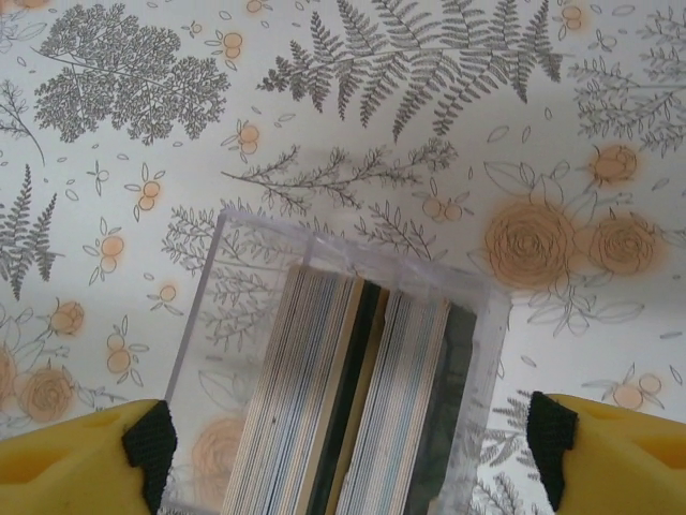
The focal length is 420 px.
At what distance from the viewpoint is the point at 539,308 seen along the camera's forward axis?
0.627 ft

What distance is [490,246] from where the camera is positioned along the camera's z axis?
0.653 feet

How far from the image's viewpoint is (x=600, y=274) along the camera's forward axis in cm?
19.0

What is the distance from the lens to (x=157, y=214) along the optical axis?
0.739ft

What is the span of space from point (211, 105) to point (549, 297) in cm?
20.2

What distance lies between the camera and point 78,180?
23.5cm

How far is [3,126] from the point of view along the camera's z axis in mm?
249

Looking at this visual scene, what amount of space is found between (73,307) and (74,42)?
162 mm

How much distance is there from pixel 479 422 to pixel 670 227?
0.125 meters

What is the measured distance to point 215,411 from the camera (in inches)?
7.95

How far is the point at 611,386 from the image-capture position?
0.595 feet

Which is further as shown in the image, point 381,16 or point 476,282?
point 381,16

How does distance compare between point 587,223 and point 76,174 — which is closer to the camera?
point 587,223

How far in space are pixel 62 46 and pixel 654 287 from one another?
1.148 ft

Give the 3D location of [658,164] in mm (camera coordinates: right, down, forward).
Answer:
(148, -44, 195)

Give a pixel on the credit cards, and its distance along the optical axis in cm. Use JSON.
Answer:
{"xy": [322, 408], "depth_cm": 13.2}

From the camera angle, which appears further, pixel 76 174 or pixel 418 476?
pixel 76 174

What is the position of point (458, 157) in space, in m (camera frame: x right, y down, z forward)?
(0.056, -0.050, 0.209)
